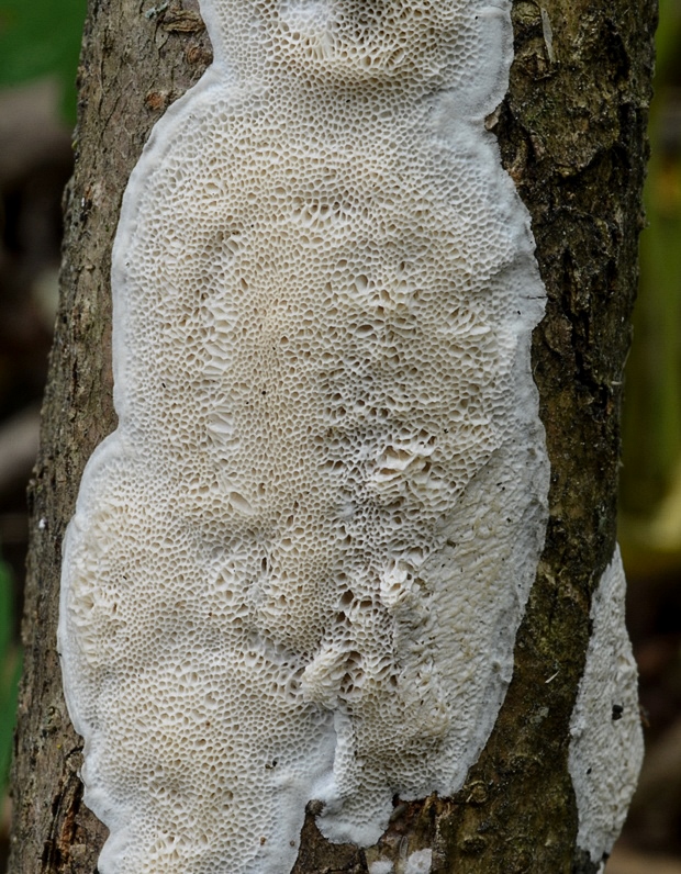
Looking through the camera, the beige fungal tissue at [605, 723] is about 13.2 cm away.
